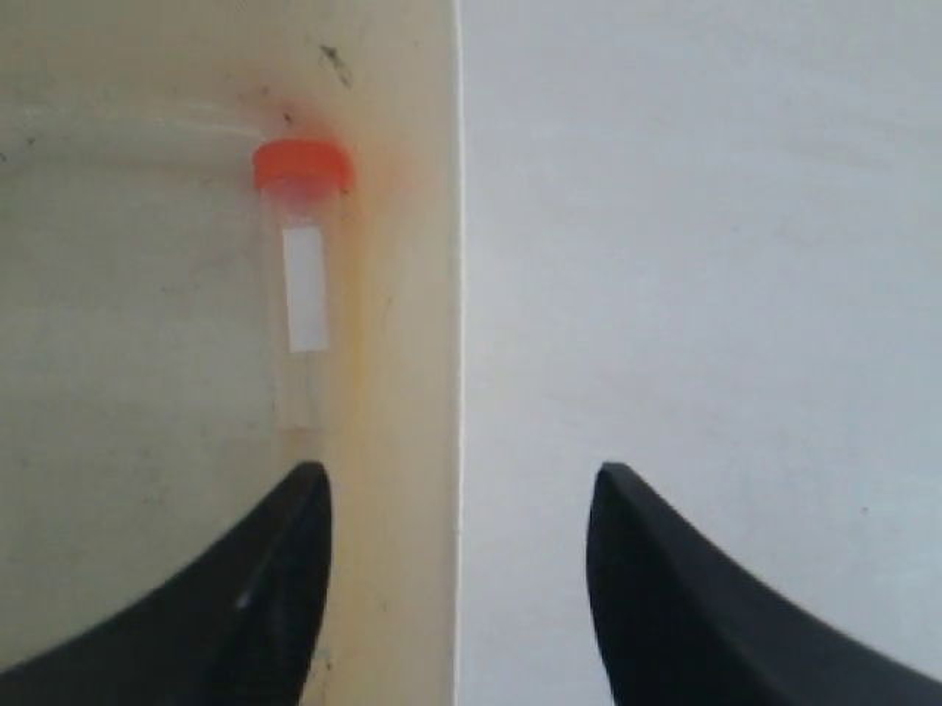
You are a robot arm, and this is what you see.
Query: how far is the hand from the orange-capped tube at the finger tips
Options: 72.2 centimeters | 18.8 centimeters | 36.8 centimeters
Result: 18.8 centimeters
